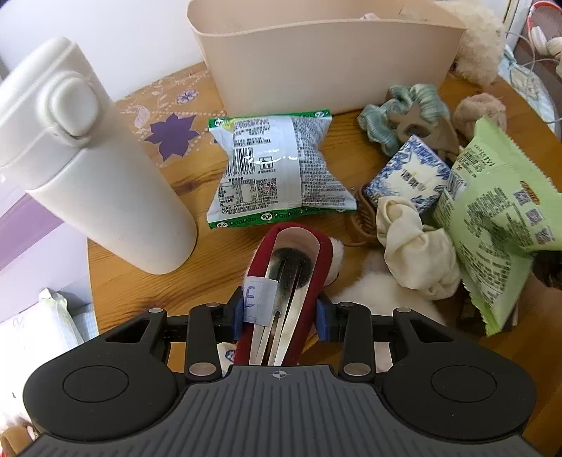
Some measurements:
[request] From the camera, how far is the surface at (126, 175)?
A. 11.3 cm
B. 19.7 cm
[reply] A
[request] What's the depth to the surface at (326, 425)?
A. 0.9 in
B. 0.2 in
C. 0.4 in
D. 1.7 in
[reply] D
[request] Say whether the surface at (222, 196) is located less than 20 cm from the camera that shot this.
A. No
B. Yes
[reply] B
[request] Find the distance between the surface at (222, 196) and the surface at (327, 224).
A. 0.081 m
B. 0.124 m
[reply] A
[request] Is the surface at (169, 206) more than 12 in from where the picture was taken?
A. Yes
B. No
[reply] B
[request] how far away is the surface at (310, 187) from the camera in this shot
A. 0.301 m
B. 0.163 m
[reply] B
